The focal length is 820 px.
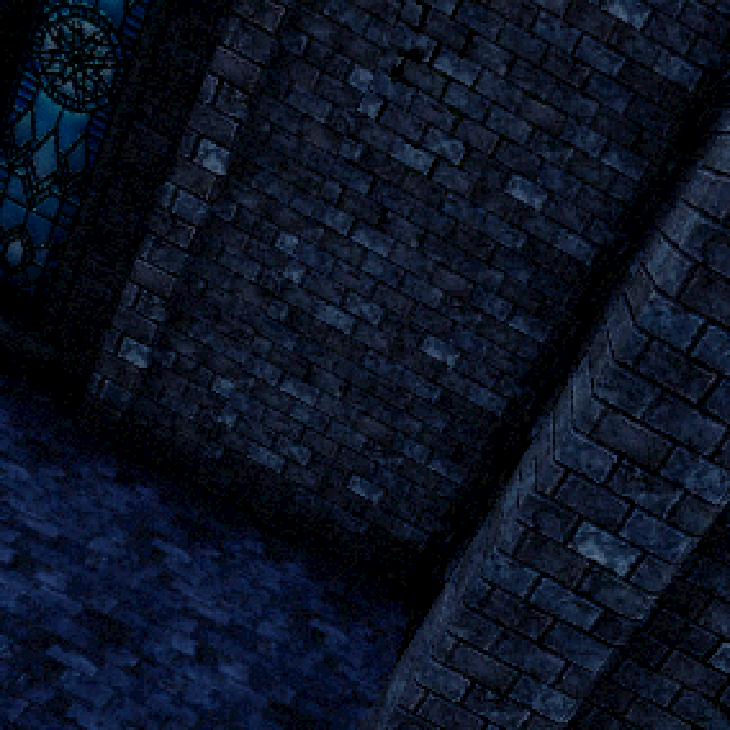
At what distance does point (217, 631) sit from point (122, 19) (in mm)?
5209

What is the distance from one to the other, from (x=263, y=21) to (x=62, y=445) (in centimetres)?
411

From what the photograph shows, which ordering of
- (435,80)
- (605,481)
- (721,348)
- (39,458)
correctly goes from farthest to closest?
(39,458), (435,80), (605,481), (721,348)

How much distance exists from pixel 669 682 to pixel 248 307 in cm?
474

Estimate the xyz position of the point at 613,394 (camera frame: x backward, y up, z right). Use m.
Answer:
(-3.66, -0.14, 1.15)

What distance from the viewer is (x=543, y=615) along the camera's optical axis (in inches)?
160

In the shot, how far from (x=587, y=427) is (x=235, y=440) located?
15.7ft

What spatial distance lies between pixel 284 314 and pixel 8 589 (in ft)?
9.86

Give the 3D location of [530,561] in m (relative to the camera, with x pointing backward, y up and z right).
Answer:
(-3.99, -0.98, 0.84)

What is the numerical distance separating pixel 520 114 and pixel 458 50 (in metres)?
0.69

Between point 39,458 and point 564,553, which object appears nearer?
point 564,553

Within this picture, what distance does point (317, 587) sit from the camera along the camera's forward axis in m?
7.57

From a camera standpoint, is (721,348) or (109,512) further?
(109,512)

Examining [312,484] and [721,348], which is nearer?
[721,348]

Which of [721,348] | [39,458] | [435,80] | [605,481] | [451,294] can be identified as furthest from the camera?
[39,458]

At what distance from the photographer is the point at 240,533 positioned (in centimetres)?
781

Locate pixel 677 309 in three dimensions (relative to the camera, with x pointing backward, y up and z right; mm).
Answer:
(-3481, 244, 1389)

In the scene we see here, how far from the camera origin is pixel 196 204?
728 cm

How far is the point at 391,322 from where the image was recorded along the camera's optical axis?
725 cm

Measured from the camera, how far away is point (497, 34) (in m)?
6.38

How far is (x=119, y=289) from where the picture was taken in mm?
7984

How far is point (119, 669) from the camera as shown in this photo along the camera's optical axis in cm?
592

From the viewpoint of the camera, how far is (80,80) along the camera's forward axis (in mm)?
7740
